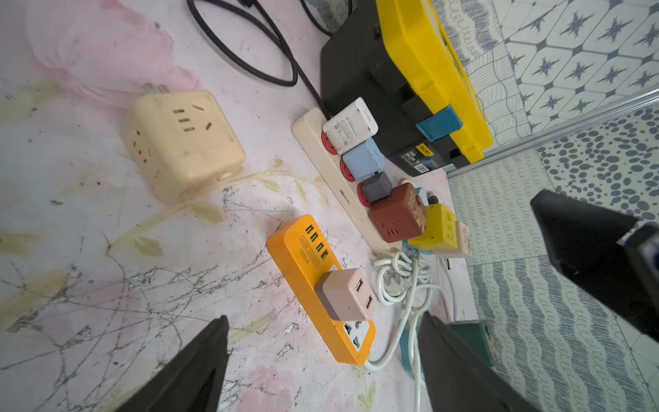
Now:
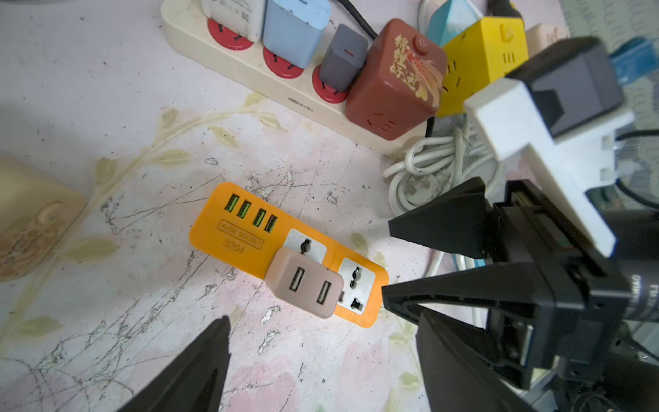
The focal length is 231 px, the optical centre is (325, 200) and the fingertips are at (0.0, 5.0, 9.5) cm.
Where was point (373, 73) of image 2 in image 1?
[398, 200]
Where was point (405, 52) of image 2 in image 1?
[413, 199]
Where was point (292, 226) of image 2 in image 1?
[334, 263]
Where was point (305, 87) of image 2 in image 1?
[353, 189]
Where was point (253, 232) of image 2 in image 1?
[315, 253]
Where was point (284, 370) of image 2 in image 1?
[287, 386]
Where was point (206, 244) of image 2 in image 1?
[291, 246]
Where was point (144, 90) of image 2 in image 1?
[271, 141]
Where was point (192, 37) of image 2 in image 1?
[312, 134]
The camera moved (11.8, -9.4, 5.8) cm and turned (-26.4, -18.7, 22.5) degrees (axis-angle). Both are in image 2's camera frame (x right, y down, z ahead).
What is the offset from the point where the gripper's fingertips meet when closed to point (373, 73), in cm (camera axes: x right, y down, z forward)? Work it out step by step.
In image 1: (398, 200)
Lens distortion: small
With the camera's turn undone = (398, 200) rotated by (26.4, 18.7, -22.5) degrees = (482, 15)
Parallax in x = 482 − 373 = 109 px
Pixels from centre = 482 − 325 = 157 px
Depth = (focal length × move right − pixels from centre × move ahead) / parallax = (231 × 11.8 − 157 × 5.8) / 109 = (2725.8 − 910.6) / 109 = 1815.2 / 109 = 16.7 cm
Right of the camera ≈ 3.5 cm
Down from the camera ≈ -8.6 cm
From the fingertips = (right, down, depth) − fingertips = (3.5, -8.6, 16.7) − (0.0, 5.0, 9.5) = (3.5, -13.6, 7.2) cm
If I closed now, would that point be between the fingertips? no
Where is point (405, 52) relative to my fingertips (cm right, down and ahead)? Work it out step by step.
In image 1: (413, 199)
Lens distortion: small
With the camera's turn undone = (413, 199) rotated by (26.4, 18.7, -22.5) degrees = (506, 1)
Parallax in x = 506 − 405 = 101 px
Pixels from centre = 506 − 325 = 181 px
Depth = (focal length × move right − pixels from centre × move ahead) / parallax = (231 × 11.8 − 181 × 5.8) / 101 = (2725.8 − 1049.8) / 101 = 1676 / 101 = 16.6 cm
Right of the camera ≈ 5.8 cm
Down from the camera ≈ -9.9 cm
From the fingertips = (right, down, depth) − fingertips = (5.8, -9.9, 16.6) − (0.0, 5.0, 9.5) = (5.8, -14.9, 7.1) cm
If I closed now, would that point be between the fingertips? no
